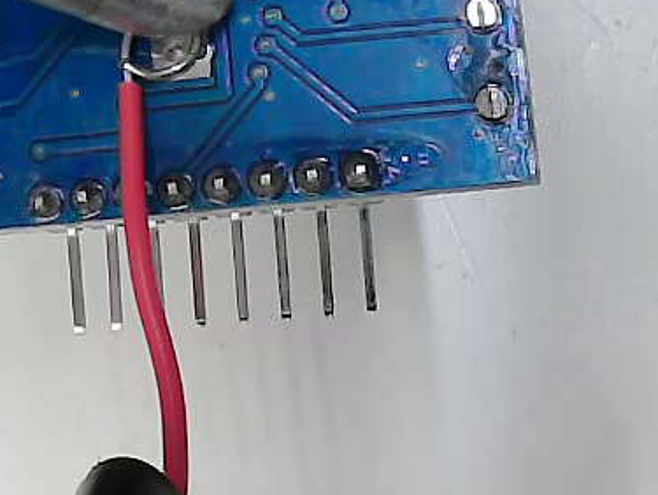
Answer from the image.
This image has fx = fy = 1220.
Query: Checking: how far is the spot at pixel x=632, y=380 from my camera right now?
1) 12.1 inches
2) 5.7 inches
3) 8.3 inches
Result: 3
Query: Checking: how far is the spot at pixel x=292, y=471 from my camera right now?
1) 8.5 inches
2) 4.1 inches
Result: 1
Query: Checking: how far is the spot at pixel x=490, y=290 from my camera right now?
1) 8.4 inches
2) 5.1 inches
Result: 1
